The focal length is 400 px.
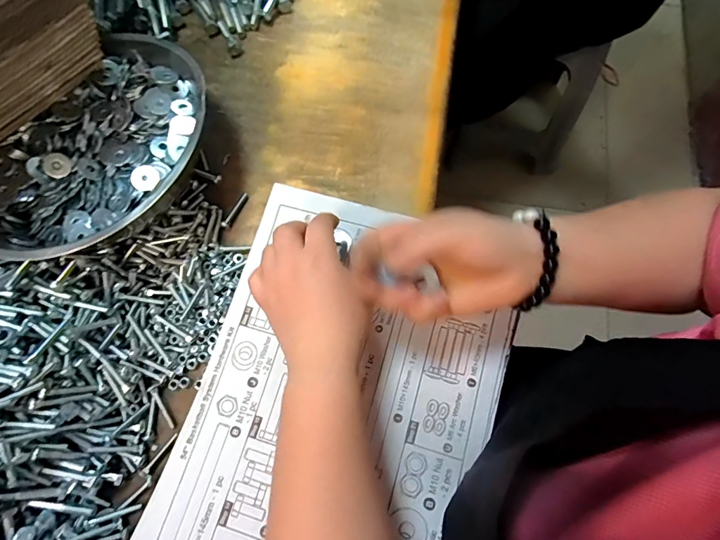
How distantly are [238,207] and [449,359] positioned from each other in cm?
25.8

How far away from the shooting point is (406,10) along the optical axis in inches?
19.14

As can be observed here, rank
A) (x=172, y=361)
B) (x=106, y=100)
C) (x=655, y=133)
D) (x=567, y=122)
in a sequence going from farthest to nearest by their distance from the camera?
(x=655, y=133), (x=567, y=122), (x=106, y=100), (x=172, y=361)

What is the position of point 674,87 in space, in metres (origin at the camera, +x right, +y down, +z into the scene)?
(1.062, -0.616, 1.366)

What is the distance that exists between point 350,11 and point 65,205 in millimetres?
387

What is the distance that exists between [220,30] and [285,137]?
17.3cm

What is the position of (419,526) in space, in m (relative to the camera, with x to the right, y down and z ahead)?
(0.045, 0.195, 0.308)

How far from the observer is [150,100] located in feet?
1.34

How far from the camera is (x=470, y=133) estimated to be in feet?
3.75

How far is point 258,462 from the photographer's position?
329mm

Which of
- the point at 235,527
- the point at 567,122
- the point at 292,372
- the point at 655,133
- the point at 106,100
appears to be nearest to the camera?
the point at 292,372

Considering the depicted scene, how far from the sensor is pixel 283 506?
0.23m

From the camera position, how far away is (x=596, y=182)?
4.068 ft

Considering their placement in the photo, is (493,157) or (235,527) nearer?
(235,527)

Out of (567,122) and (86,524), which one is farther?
(567,122)

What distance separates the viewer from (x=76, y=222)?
1.258 ft

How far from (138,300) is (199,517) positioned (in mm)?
196

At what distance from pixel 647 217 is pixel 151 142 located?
439mm

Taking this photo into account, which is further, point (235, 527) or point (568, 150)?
point (568, 150)

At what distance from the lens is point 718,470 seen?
0.16m

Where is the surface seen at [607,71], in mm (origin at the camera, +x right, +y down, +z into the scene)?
(791, -636, 1296)

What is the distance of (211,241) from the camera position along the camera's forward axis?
0.41 m

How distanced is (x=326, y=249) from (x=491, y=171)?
1036mm
